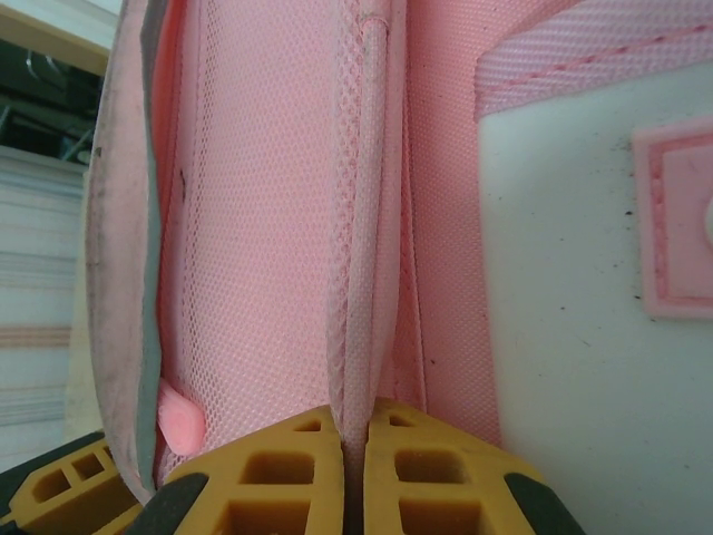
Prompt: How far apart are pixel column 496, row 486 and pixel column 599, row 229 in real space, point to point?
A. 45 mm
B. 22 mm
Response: A

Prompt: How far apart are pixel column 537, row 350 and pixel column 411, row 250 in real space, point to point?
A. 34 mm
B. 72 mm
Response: A

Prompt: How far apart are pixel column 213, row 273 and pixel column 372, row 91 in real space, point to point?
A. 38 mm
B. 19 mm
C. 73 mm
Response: C

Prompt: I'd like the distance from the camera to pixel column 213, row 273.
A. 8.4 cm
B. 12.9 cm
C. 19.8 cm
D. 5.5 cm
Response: B

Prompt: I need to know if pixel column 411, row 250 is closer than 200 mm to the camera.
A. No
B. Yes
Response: B

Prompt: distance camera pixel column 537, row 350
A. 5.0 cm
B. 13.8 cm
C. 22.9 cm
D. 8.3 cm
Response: D

